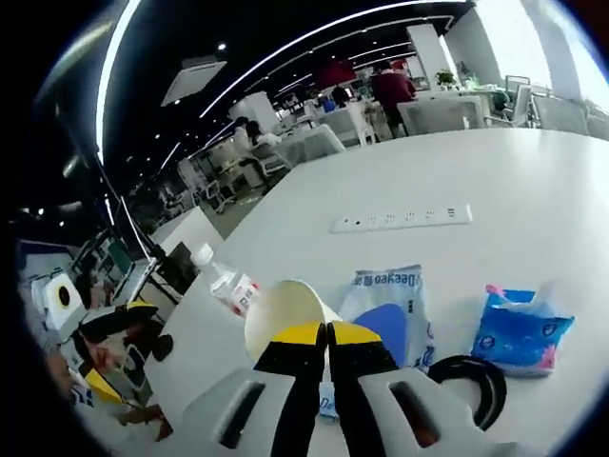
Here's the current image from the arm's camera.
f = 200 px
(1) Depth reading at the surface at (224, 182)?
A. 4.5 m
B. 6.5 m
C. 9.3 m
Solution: A.
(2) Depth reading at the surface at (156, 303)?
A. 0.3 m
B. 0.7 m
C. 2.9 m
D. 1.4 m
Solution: D.
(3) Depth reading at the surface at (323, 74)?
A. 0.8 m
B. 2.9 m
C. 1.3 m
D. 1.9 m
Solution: B.
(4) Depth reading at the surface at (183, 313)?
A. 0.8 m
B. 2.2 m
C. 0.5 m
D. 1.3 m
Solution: C.
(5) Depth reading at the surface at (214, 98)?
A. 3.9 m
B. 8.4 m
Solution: A.
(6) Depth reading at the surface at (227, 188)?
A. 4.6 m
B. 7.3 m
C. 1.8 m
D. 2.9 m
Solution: A.
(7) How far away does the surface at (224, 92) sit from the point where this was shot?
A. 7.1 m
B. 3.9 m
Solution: B.
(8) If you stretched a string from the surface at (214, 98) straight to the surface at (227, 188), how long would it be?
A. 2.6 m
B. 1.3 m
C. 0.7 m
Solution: A.
